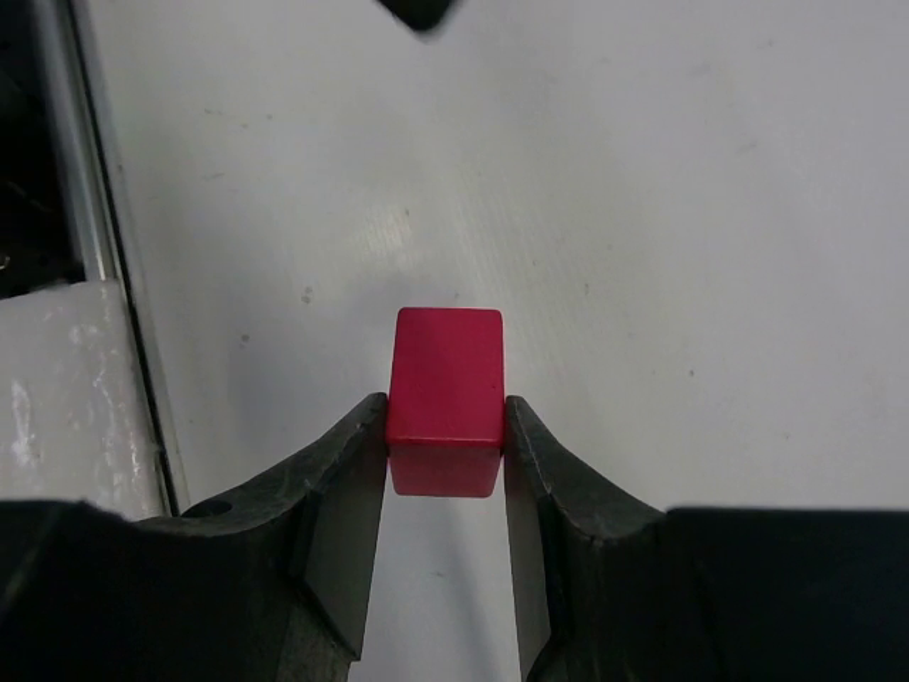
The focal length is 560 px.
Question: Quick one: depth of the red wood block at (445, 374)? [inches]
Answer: 5.7 in

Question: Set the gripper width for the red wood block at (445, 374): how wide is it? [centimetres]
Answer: 2.9 cm

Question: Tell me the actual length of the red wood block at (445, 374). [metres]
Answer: 0.054 m

